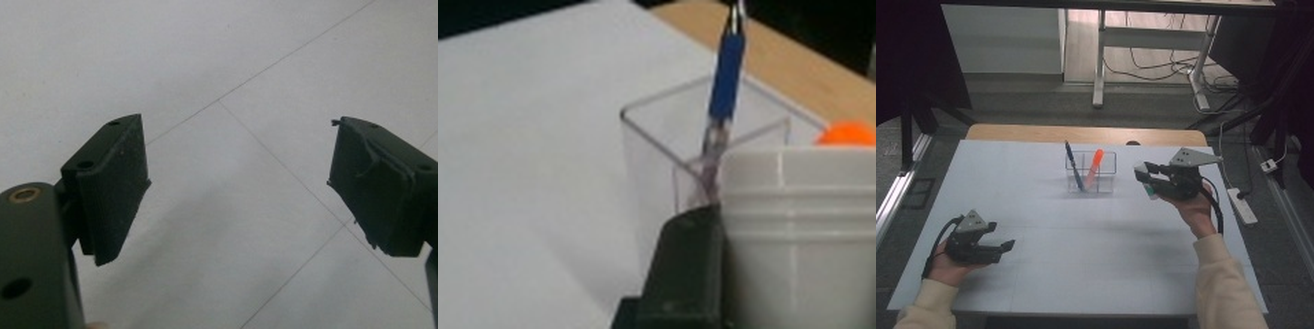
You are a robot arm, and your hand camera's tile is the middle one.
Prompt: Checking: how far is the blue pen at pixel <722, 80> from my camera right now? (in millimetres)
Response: around 297 millimetres

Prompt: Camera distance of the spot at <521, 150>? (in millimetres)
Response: around 450 millimetres

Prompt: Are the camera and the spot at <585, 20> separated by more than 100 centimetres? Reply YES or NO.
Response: NO

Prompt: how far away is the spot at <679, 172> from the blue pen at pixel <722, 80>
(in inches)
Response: around 2.6 inches

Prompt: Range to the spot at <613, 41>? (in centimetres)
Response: around 58.0 centimetres

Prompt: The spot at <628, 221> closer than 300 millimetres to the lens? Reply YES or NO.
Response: NO

